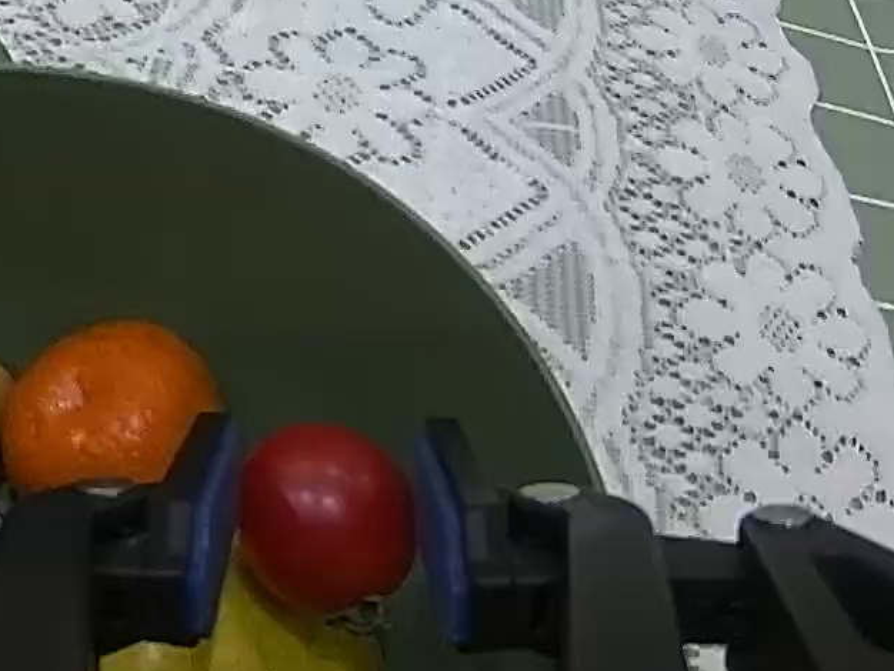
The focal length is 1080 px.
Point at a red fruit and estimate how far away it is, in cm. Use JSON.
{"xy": [326, 520], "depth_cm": 13.9}
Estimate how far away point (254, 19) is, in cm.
36.1
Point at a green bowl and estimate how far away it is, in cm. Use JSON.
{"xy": [0, 210], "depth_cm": 21.6}
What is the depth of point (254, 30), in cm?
35.6
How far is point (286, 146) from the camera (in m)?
0.203
